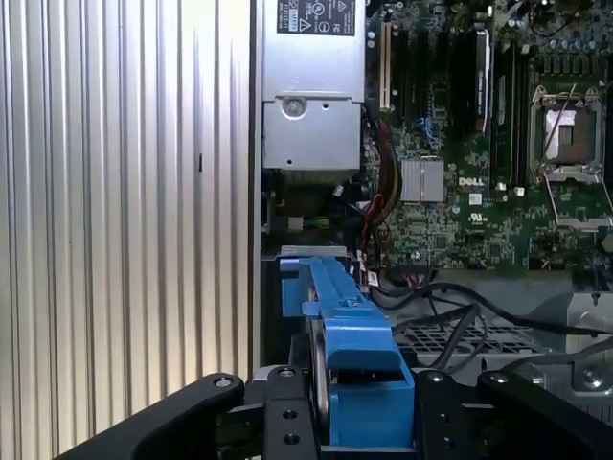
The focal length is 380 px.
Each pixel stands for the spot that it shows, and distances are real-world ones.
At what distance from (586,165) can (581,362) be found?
209 millimetres

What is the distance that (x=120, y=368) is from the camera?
40.8cm

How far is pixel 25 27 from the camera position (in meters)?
0.40

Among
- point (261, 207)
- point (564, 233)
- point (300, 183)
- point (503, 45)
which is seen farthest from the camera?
point (564, 233)

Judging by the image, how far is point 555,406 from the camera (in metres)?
0.09

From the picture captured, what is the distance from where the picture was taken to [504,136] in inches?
14.73

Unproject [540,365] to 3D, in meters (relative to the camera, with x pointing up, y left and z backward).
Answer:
(-0.109, -0.191, -0.304)

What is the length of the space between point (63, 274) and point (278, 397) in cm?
40.7

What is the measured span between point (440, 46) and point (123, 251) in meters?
0.40

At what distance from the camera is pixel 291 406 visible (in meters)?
0.09

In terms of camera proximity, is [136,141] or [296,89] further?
[136,141]

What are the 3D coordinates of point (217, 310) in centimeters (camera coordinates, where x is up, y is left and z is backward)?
(-8.5, 9.9, -41.1)

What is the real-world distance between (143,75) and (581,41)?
18.31 inches

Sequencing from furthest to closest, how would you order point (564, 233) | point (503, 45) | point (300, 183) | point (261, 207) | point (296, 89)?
point (564, 233) → point (503, 45) → point (300, 183) → point (261, 207) → point (296, 89)

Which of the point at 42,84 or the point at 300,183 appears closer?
the point at 300,183

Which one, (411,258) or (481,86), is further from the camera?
(411,258)

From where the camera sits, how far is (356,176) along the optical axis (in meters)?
0.38

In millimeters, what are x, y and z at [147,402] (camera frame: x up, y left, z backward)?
(-188, 178, -411)

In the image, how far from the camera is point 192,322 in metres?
0.41

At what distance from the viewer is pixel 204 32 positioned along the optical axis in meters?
0.40

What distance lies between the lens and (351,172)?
0.826ft

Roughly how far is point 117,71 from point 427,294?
0.41 meters

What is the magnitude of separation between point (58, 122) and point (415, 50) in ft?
1.26
